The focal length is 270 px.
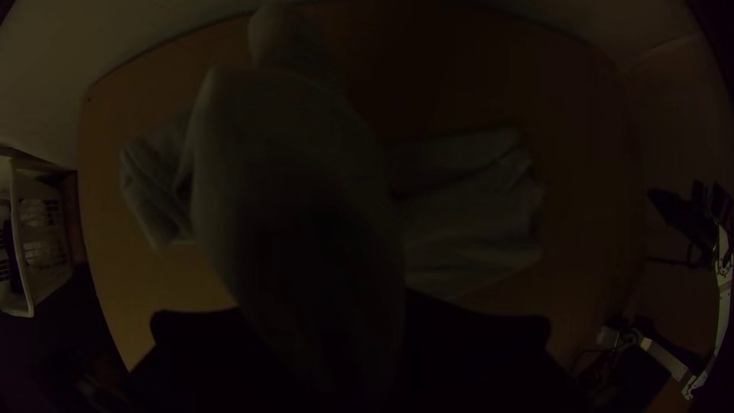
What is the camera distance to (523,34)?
33.8 centimetres

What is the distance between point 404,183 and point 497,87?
22.3 centimetres

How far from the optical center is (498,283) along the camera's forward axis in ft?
1.01

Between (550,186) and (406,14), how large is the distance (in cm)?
34.2

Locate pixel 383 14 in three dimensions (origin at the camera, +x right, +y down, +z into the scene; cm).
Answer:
(4.8, -28.5, 30.6)

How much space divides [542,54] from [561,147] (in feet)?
0.64

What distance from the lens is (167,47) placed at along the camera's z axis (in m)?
0.28

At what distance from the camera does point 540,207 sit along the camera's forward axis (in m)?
0.32

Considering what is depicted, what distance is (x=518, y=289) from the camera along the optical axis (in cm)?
31.5

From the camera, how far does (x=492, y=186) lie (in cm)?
29.9

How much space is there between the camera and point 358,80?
29.9 centimetres

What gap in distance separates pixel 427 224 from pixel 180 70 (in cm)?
38.7

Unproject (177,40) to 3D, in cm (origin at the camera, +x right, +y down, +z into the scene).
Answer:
(-26.5, -26.0, 27.8)

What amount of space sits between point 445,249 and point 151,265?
14.52 inches

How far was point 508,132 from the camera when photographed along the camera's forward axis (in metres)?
0.31

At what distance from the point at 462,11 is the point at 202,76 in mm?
422

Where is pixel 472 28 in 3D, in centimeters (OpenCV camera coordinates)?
(19.8, -29.6, 32.2)

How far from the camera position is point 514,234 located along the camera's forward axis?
0.31 metres
